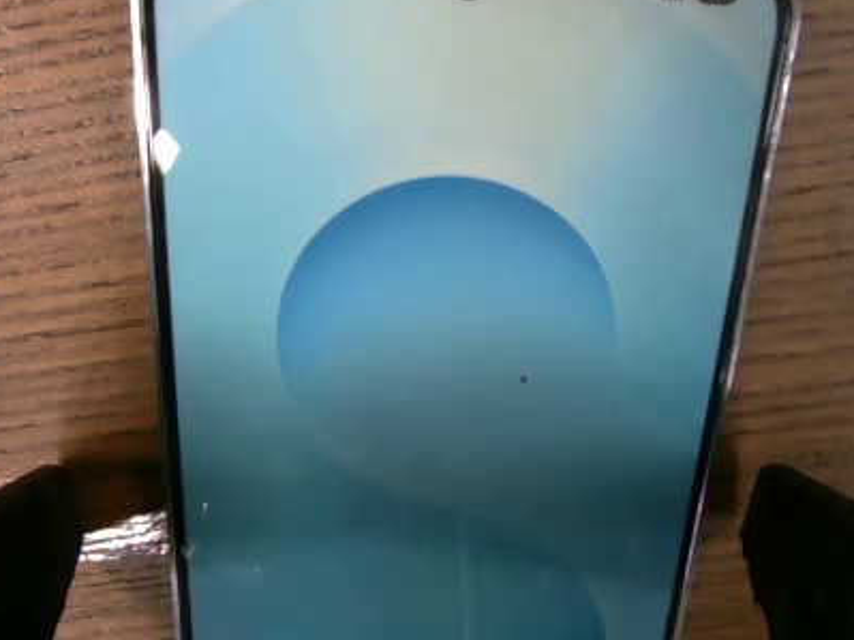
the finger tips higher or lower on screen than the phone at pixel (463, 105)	lower
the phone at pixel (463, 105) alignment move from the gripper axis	0.6 centimeters right, 5.3 centimeters up
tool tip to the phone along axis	0.7 centimeters
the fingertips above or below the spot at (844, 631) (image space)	above
